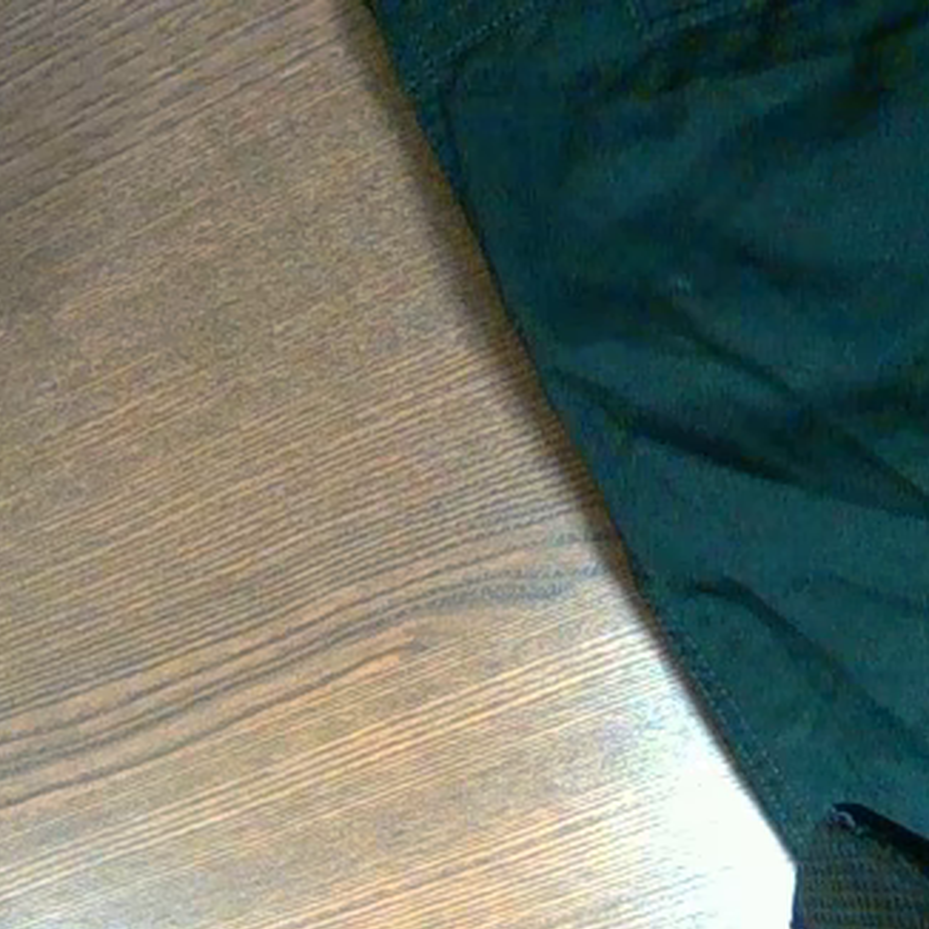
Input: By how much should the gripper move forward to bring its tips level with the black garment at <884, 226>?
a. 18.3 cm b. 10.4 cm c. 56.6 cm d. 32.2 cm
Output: a. 18.3 cm
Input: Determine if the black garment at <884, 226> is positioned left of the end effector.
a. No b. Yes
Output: a. No
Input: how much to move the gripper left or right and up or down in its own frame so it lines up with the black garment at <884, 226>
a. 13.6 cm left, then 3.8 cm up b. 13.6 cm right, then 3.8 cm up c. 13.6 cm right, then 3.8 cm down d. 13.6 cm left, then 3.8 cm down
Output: b. 13.6 cm right, then 3.8 cm up
